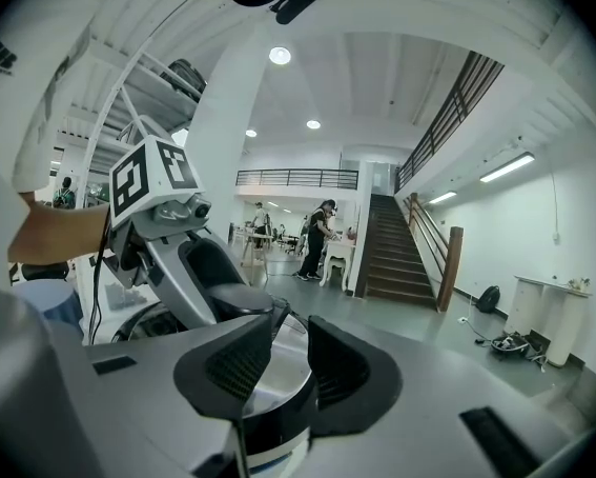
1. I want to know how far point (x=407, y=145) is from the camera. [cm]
509.5
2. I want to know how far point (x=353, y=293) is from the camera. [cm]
230.1
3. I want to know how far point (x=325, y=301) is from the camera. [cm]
207.5
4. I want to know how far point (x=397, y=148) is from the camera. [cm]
552.2
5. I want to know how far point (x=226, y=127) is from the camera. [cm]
73.0
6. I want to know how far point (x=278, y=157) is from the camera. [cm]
691.8
